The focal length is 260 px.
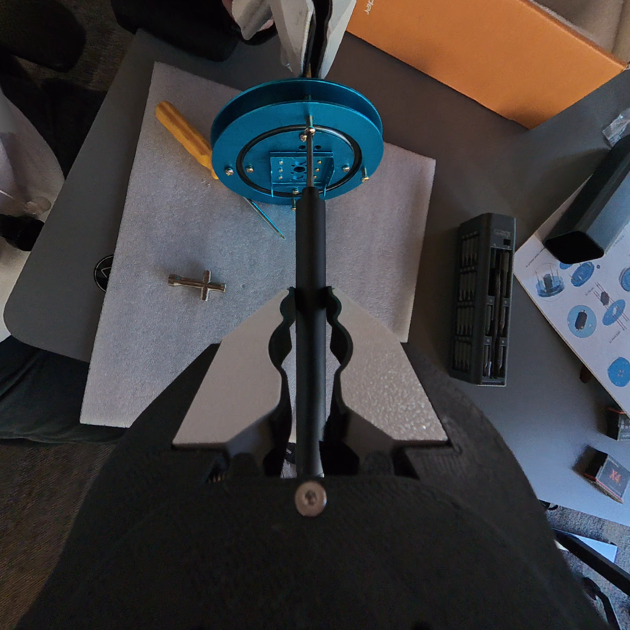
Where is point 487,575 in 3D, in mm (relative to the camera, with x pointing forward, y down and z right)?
(41, 41, 27)

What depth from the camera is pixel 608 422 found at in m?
0.340

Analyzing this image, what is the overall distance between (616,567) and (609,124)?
160.1cm

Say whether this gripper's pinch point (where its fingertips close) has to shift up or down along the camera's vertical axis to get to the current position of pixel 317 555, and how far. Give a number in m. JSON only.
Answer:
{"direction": "down", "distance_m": 0.053}

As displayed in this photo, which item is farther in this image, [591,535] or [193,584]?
[591,535]

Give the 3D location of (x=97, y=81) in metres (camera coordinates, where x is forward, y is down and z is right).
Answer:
(0.841, -0.742, -0.693)

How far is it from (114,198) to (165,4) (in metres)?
0.162

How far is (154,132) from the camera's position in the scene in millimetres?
228

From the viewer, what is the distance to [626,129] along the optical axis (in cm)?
34.5

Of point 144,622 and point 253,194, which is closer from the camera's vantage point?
point 144,622

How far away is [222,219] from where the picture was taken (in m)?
0.240

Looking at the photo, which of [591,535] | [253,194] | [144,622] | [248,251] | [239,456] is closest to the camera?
[144,622]

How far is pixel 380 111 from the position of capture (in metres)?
0.276

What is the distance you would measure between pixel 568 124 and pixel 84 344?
58.2 cm

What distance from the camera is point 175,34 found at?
0.224 metres

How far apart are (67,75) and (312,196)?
1.232m

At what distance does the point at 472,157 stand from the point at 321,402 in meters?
0.323

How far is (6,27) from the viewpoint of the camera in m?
0.283

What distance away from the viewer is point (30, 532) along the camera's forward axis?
2.622ft

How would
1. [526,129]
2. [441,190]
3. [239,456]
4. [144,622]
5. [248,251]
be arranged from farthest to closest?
[526,129], [441,190], [248,251], [239,456], [144,622]

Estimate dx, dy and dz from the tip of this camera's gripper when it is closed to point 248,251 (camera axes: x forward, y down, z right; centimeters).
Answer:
(9.1, -4.6, -6.0)

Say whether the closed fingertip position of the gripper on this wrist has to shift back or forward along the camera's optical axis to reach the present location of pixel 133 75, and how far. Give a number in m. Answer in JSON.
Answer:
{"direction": "forward", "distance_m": 0.075}

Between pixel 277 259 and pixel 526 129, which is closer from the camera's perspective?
pixel 277 259

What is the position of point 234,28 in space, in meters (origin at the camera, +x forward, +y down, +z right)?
(0.213, -0.231, -0.065)

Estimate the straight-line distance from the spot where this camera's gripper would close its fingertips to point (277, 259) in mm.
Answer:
110

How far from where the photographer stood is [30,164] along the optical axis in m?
0.261

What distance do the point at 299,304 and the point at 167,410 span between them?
0.085 metres
